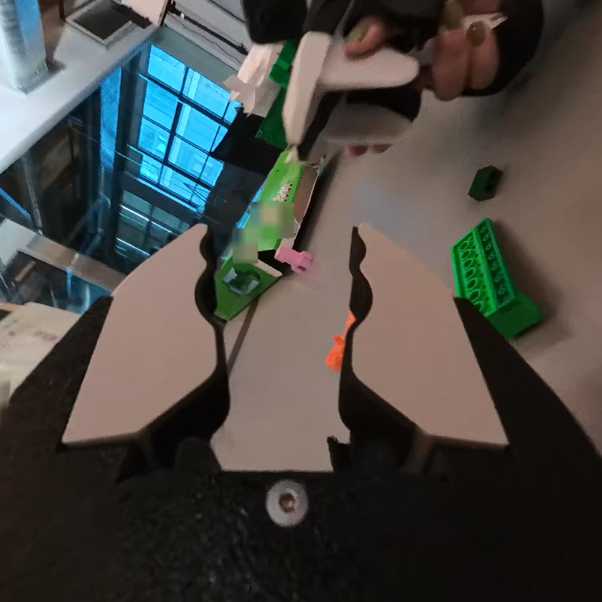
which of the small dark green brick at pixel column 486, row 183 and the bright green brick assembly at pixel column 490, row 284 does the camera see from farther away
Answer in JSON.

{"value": "small dark green brick"}

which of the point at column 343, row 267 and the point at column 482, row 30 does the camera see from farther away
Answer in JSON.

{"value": "point at column 343, row 267"}

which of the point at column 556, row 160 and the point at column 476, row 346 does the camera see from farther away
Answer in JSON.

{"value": "point at column 556, row 160"}

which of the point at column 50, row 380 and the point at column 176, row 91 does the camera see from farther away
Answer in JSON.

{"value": "point at column 176, row 91"}

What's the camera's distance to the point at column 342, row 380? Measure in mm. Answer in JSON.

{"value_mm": 81}

